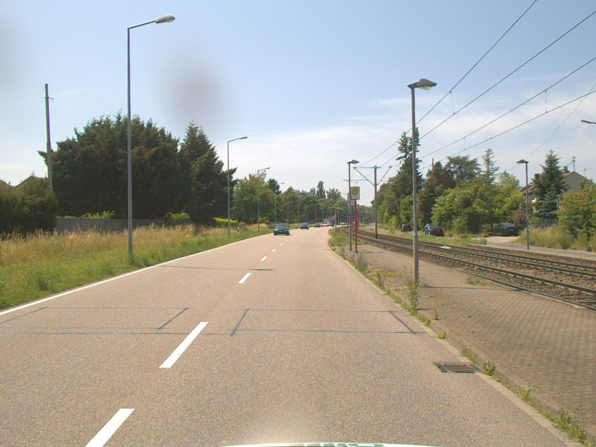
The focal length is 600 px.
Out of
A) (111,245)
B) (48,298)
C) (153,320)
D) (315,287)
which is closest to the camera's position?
(153,320)

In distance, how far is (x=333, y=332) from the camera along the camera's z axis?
28.4 feet

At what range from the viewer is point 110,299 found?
39.7ft

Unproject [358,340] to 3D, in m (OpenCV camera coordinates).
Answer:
(0.82, 1.50, 8.12)

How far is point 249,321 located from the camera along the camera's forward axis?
9548 millimetres

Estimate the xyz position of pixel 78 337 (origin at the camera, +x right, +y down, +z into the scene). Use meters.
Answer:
(-2.97, 1.47, 8.16)

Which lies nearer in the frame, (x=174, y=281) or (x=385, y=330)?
(x=385, y=330)

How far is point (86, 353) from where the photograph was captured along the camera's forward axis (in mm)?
7182

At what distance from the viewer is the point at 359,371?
255 inches

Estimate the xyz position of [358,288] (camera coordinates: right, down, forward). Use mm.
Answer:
(1455, 1507, 14544)

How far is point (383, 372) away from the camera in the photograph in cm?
642

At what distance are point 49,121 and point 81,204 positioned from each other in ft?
47.9

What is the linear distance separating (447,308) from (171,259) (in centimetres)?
1657

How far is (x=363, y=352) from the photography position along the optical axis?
24.0 ft

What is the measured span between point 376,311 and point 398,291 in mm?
2604

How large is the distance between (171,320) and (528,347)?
5.38 m

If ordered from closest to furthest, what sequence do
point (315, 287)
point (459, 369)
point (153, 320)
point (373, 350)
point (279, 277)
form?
point (459, 369) → point (373, 350) → point (153, 320) → point (315, 287) → point (279, 277)

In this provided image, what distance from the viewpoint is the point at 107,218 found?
5118 cm

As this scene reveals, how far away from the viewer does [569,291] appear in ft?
47.8

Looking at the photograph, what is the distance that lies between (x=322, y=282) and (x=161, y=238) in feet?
81.7

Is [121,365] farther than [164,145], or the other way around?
[164,145]

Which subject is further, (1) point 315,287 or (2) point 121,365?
(1) point 315,287

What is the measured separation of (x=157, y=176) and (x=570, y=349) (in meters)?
52.0
